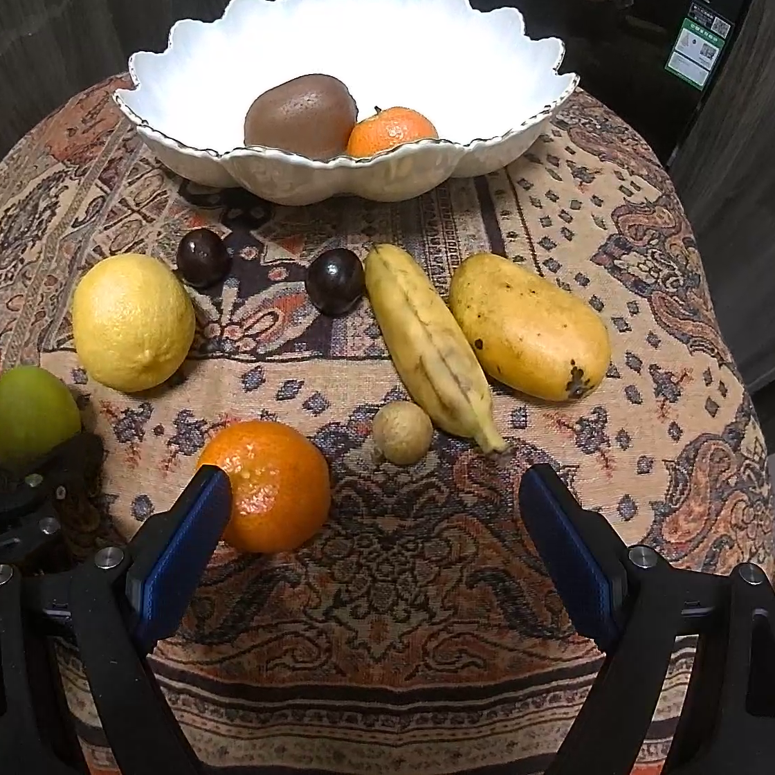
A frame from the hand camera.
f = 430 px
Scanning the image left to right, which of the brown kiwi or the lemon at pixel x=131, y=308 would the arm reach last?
The brown kiwi.
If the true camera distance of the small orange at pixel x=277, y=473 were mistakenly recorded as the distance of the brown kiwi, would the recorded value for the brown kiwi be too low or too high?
Too low.
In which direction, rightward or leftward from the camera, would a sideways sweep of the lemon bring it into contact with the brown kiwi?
Rightward.
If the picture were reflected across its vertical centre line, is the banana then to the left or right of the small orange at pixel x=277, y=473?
Left.
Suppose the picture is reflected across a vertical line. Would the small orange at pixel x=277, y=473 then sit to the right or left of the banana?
Right.
